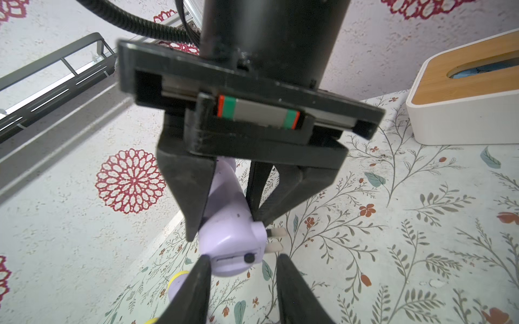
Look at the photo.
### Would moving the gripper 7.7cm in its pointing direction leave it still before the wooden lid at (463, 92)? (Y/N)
Y

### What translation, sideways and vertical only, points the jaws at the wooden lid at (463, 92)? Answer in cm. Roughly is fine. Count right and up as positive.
(+23, +6)

